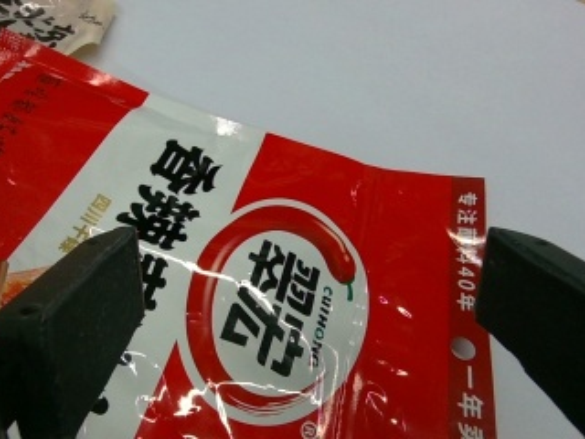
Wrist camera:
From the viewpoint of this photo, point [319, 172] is 18 cm away.
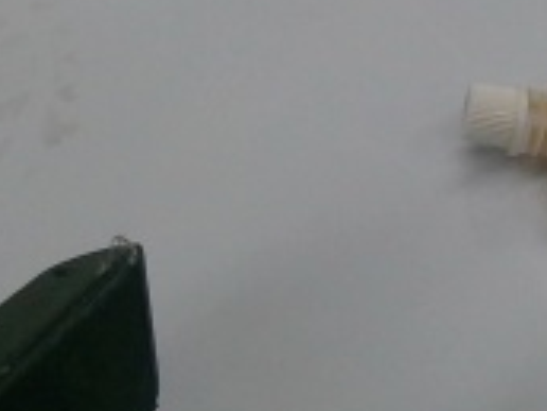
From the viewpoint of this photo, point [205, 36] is 28 cm away.
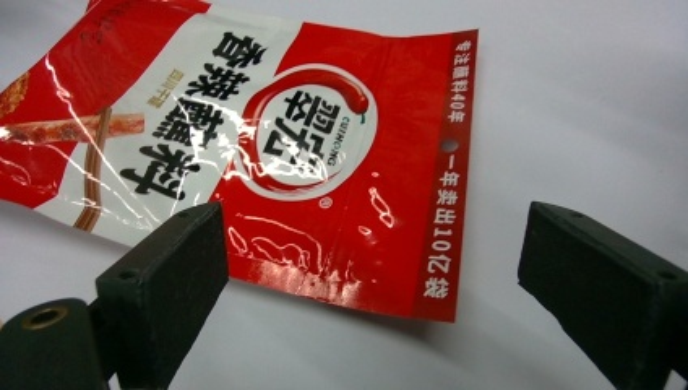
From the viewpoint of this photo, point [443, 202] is 14 cm away.
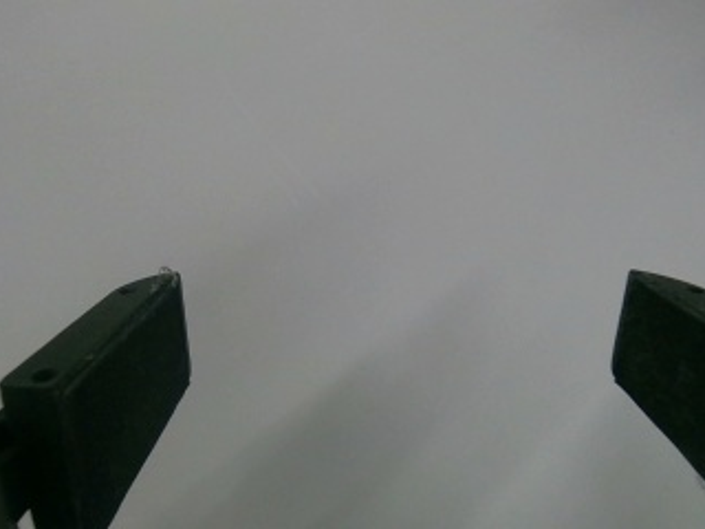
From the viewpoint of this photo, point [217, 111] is 23 cm away.
